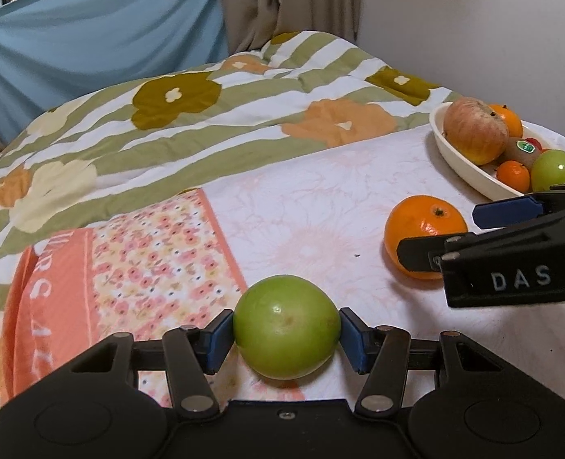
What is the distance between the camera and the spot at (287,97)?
73.2 cm.

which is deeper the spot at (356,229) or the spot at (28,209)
The spot at (28,209) lies farther out.

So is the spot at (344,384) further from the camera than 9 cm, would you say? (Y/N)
Y

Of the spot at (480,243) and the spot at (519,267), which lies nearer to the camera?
That's the spot at (519,267).

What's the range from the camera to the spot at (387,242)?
Its depth is about 18.5 cm.

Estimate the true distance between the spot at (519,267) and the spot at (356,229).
About 15.9 cm, straight-line.

